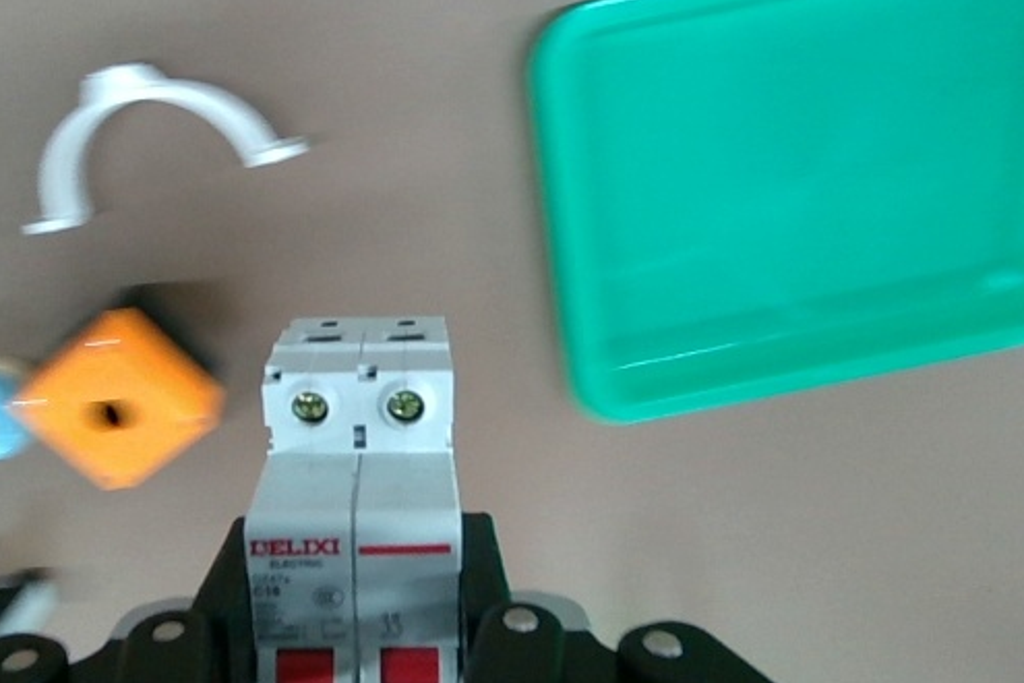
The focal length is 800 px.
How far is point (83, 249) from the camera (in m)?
0.467
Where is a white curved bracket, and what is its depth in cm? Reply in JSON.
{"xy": [123, 85], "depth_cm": 41.6}
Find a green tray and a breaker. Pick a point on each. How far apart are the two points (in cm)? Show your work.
Green tray: pixel (807, 158), depth: about 47.2 cm
Breaker: pixel (352, 528), depth: about 13.2 cm
Difference across the image: about 26.6 cm
Depth difference = 47.2 - 13.2 = 34.0 cm
Total distance = sqrt(difference across the image^2 + depth difference^2) = sqrt(26.6^2 + 34.0^2) = 43.2 cm
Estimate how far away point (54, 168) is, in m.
0.430
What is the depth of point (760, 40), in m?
0.442
